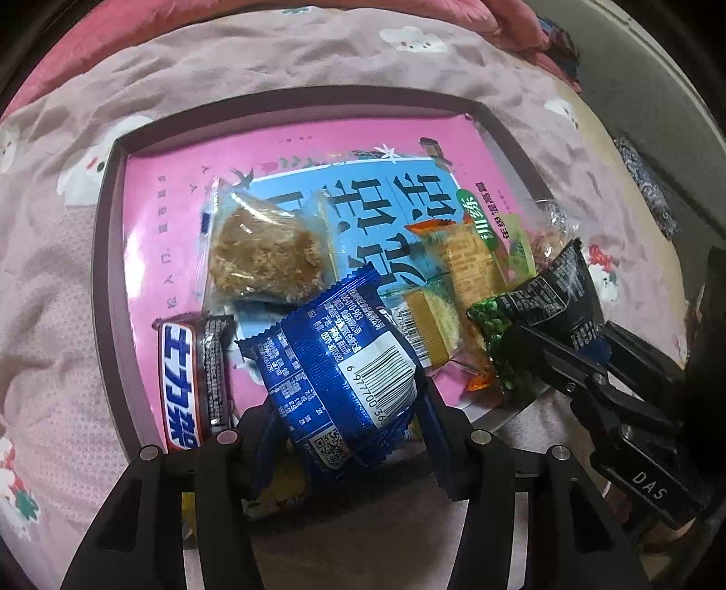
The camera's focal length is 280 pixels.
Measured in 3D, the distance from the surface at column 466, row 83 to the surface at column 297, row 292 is 0.288 meters.
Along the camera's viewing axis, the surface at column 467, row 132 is 0.200 meters out.
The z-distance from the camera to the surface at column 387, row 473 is 0.124 meters.
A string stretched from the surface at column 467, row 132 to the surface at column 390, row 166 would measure 0.101 meters.
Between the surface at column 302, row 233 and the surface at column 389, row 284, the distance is 0.054 meters.
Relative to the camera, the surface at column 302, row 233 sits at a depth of 0.122 meters.
